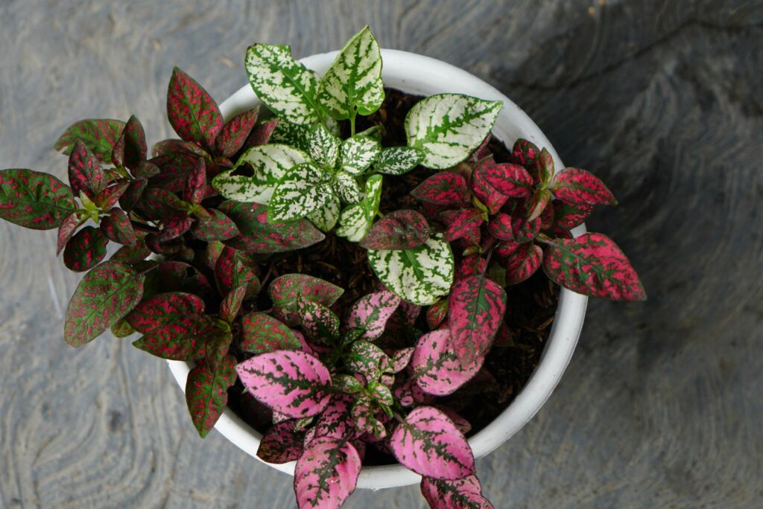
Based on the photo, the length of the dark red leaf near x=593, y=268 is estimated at 4.8 centimeters.
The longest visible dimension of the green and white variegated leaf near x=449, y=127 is 4.9 centimeters.
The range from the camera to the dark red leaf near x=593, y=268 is 44.4 centimeters.
